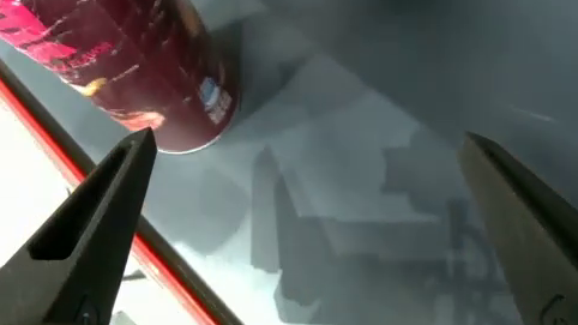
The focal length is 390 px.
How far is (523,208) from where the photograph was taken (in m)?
0.09

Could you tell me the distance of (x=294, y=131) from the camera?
0.782ft

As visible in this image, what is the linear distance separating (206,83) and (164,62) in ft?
0.13

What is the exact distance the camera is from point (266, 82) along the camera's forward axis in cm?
24.9

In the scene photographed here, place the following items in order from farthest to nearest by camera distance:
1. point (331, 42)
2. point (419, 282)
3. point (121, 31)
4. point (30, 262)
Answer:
point (331, 42)
point (419, 282)
point (121, 31)
point (30, 262)

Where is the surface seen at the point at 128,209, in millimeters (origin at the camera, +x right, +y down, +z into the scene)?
(-41, 12, 100)

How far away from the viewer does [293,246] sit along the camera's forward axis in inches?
8.63

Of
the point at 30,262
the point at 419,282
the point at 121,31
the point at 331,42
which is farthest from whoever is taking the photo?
the point at 331,42

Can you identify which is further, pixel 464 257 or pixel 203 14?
pixel 203 14

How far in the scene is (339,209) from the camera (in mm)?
223

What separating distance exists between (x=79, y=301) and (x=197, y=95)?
131 millimetres

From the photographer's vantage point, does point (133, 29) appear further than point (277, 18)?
No

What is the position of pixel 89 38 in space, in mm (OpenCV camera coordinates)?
(-64, -40, 123)

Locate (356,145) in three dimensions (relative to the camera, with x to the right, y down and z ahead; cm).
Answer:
(4.0, -1.0, 23.3)

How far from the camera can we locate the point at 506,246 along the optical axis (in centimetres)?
9.9

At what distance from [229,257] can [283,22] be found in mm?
155

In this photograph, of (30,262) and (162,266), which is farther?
(162,266)

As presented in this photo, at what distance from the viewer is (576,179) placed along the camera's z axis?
21.9 centimetres

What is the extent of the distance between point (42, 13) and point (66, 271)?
0.08m

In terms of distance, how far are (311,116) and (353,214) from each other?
0.06m

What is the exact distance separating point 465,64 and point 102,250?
232 millimetres

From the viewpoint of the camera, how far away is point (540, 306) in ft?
0.28

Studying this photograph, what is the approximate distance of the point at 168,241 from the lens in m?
0.23
